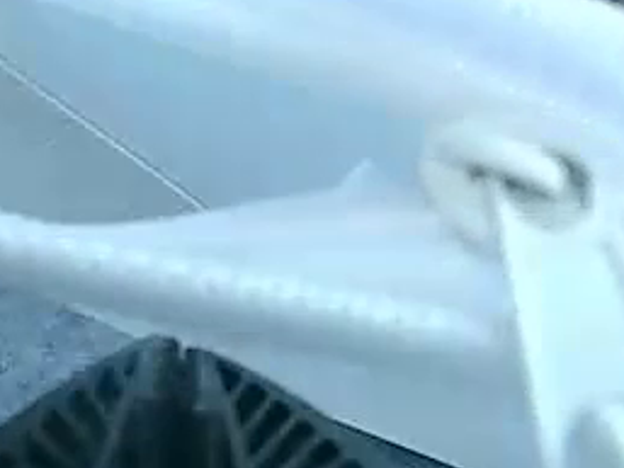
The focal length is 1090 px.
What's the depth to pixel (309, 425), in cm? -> 11.2cm
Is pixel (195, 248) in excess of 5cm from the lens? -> yep
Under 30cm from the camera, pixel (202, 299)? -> yep
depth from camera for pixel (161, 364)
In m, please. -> 0.120m
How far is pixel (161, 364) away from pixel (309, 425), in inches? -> 0.7in
